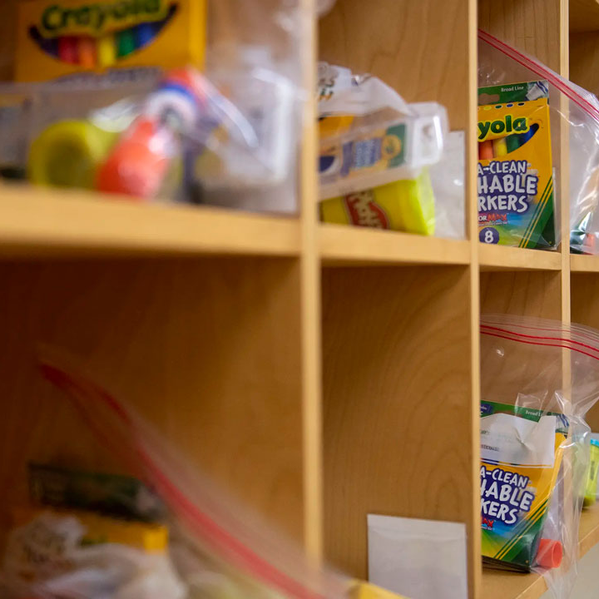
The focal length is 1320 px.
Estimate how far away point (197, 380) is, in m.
0.884
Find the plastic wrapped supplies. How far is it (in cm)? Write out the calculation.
Pixel: (387, 159)
Edge pixels: (319, 65), (451, 235)
Size in the image = √((451 − 319)² + (235 − 65)²) = 215 px
True size ≈ 16.1 cm
Depth = focal length × true size ÷ size in the image = 1320 × 16.1 ÷ 215 = 98.8 cm
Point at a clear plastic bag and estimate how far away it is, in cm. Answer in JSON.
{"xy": [581, 126], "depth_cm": 128.3}
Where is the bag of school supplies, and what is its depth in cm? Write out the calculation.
Pixel: (522, 171)
Edge pixels: (512, 46), (573, 249)
Size in the image = √((573 − 512)² + (249 − 46)²) = 212 px
True size ≈ 20.3 cm
Depth = focal length × true size ÷ size in the image = 1320 × 20.3 ÷ 212 = 126.4 cm
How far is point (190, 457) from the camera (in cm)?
88.7
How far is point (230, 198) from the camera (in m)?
0.846
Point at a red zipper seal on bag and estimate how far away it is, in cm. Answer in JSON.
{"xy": [568, 93], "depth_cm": 125.4}
